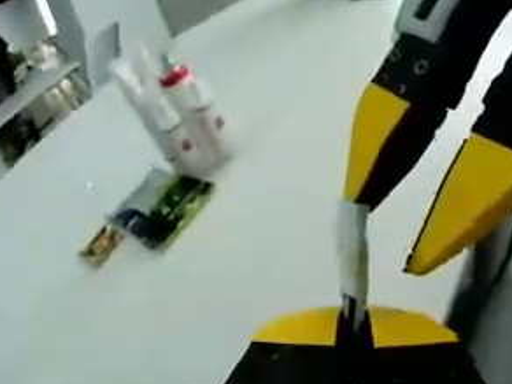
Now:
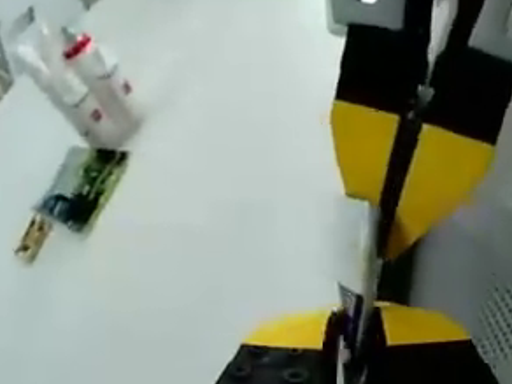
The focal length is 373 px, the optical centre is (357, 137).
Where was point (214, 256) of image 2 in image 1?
[289, 293]
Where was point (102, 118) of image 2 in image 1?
[192, 148]
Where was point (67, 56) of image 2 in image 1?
[164, 84]
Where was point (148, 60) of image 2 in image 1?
[238, 99]
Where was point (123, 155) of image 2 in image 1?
[208, 185]
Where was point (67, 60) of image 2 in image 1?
[163, 87]
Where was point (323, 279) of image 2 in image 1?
hidden
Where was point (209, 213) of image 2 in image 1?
[289, 252]
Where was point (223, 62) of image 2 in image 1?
[314, 111]
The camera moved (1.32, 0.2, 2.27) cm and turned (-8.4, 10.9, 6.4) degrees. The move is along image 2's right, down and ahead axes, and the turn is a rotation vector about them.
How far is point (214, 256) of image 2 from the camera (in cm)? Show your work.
Same point in image 1: (289, 293)
Lens distortion: too large to triangulate
Depth ≈ 26.7 cm
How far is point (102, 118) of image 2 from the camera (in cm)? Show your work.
Same point in image 1: (192, 148)
Lens distortion: too large to triangulate
Depth ≈ 36.3 cm
